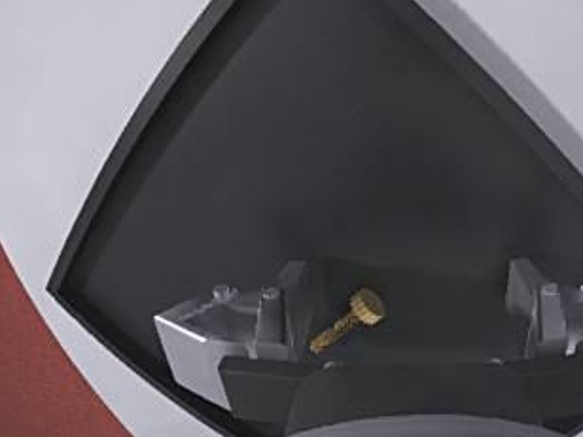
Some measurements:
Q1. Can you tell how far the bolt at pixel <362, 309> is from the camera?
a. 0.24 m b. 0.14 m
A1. b

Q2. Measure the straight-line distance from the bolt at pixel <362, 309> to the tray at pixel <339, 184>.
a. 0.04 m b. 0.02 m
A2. a

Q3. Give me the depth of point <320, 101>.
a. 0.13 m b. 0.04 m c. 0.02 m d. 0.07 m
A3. a

